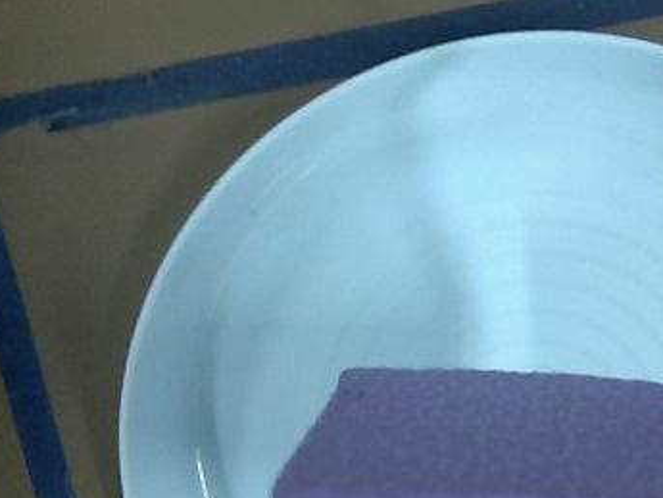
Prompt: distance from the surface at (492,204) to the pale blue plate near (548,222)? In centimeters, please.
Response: 1.4cm

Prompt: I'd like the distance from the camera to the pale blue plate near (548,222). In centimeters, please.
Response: 20.3cm

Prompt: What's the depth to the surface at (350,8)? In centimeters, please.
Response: 20.0cm

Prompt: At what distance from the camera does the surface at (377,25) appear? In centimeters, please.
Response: 20.1cm

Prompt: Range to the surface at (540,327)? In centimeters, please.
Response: 20.7cm

